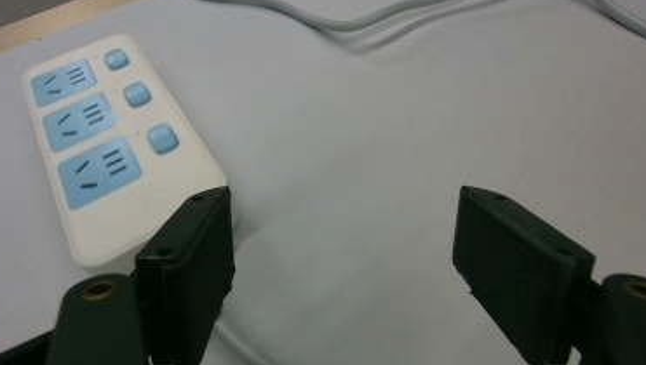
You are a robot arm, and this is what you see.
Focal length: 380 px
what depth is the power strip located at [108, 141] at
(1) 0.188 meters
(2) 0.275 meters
1

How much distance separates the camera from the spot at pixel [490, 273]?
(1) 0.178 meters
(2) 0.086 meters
2

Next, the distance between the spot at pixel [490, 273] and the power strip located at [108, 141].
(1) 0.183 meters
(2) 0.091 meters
1

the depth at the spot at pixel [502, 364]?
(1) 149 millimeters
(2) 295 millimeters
1

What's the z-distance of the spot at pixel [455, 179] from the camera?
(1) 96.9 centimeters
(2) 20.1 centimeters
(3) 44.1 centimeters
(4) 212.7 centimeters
2

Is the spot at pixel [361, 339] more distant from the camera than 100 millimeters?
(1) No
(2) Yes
2

